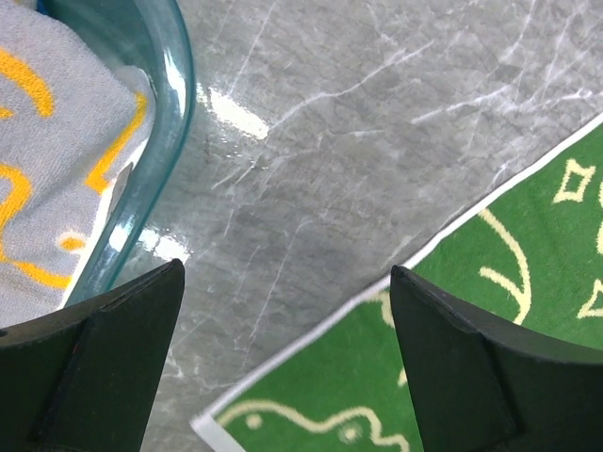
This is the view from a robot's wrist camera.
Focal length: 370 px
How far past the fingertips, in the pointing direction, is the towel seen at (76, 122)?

8.2cm

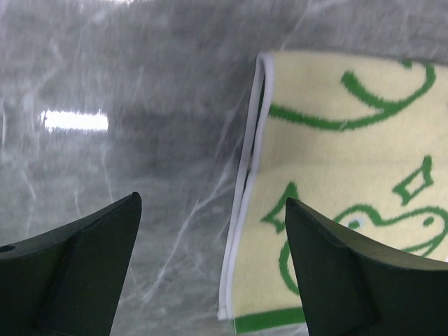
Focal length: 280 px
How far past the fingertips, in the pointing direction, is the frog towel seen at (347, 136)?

6.1cm

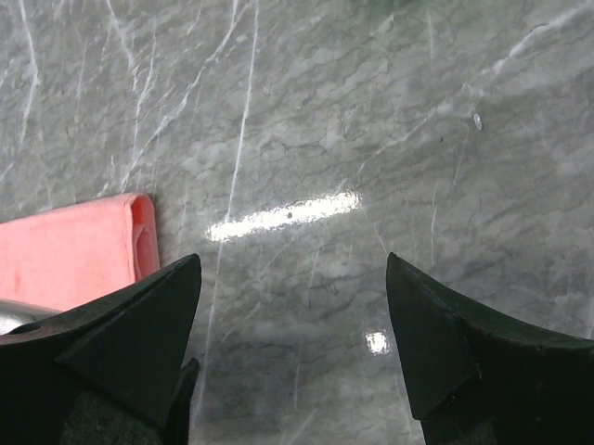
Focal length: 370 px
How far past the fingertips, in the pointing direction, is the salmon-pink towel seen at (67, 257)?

9.1cm

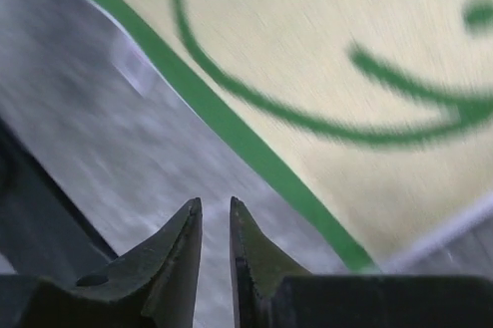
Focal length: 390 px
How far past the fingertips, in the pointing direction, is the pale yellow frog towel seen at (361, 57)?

5.9cm

